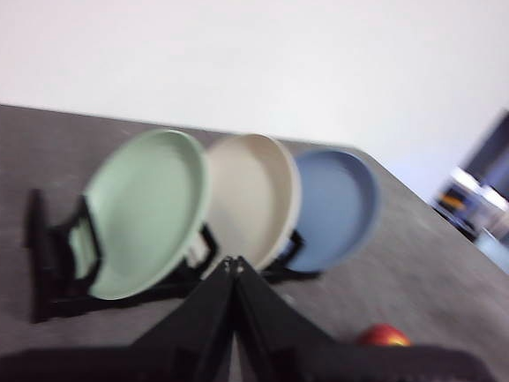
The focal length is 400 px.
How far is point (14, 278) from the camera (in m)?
0.431
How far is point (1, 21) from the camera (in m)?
0.607
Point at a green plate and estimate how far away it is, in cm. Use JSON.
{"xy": [147, 197], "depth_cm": 47.2}
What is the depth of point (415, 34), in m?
0.977
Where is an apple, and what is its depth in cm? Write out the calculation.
Location: (382, 334)
Edges: (360, 334), (404, 334)
Apparent size = 404 − 360 = 44 px
True size ≈ 5.2 cm
Distance from the camera = focal length × true size / apparent size = 400 × 5.2 / 44 = 47.3 cm
